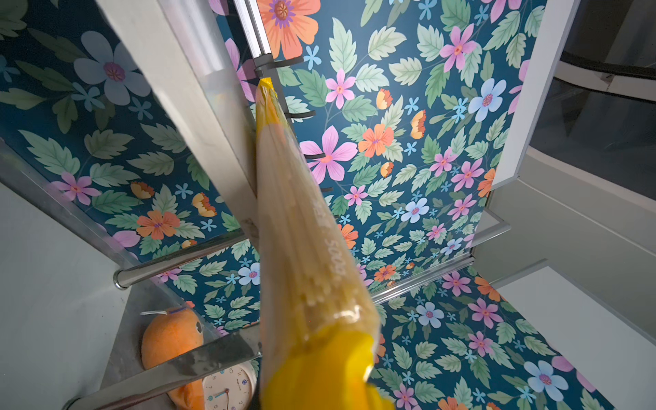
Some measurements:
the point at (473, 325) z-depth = 0.749 m
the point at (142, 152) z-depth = 0.408 m
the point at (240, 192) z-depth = 0.112 m
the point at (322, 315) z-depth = 0.057 m
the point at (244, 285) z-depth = 0.671 m
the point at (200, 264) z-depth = 0.583 m
